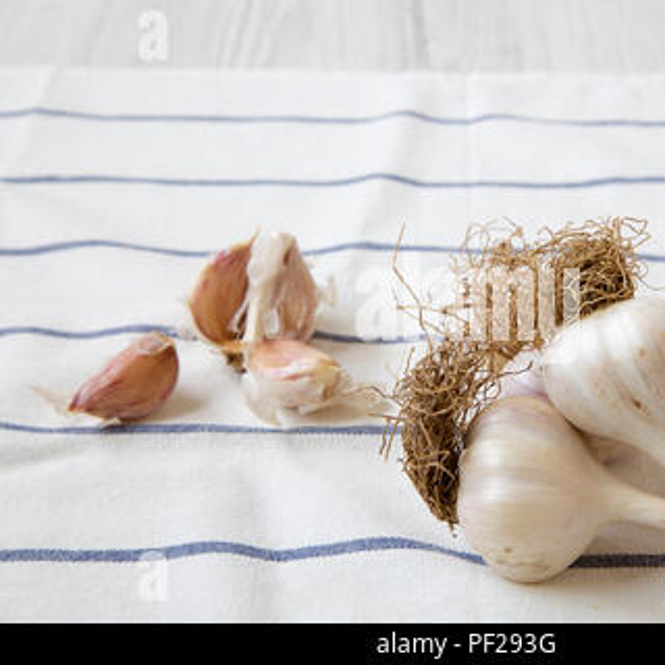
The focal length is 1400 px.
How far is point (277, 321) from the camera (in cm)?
45.9
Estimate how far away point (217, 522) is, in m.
0.41
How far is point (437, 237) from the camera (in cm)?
53.3
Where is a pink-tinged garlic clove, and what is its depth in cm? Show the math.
Position in the image: (131, 381)
Edges: (73, 412), (175, 352)
Span in pixels = √((175 - 73)² + (412 - 352)²) = 118 px
Real span ≈ 3.8 cm
Distance from the camera = focal length × real span / span in pixels = 1400 × 3.8 / 118 = 45.1 cm
